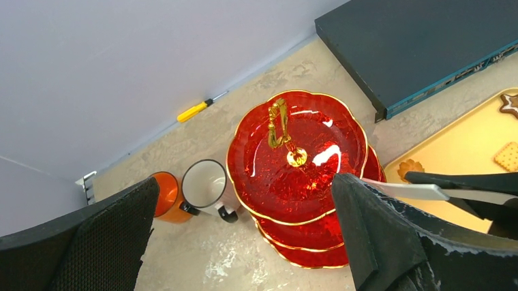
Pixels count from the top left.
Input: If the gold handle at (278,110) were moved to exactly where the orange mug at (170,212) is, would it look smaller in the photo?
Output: yes
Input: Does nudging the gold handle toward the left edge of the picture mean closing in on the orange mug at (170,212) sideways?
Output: yes
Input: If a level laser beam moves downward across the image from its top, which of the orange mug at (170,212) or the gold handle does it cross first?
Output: the gold handle
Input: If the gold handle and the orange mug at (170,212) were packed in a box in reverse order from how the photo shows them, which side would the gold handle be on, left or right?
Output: left
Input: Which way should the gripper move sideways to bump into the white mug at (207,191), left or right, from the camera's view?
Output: left
